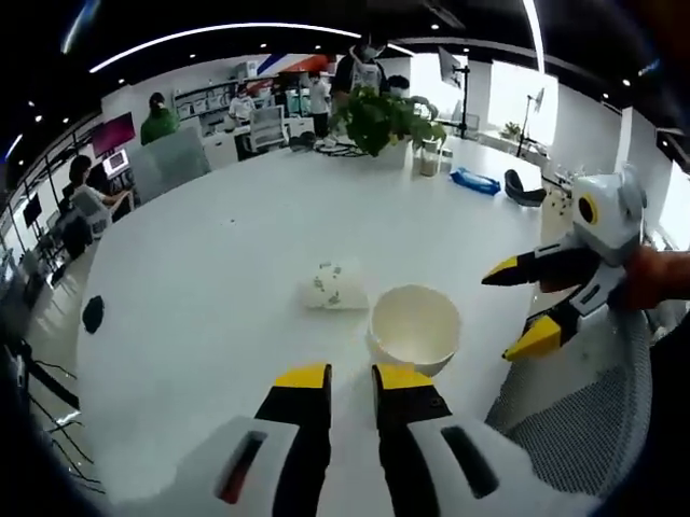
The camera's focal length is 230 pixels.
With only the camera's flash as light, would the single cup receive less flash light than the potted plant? No
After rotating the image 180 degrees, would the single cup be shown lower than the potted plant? No
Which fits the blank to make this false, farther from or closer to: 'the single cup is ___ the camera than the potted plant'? Farther from
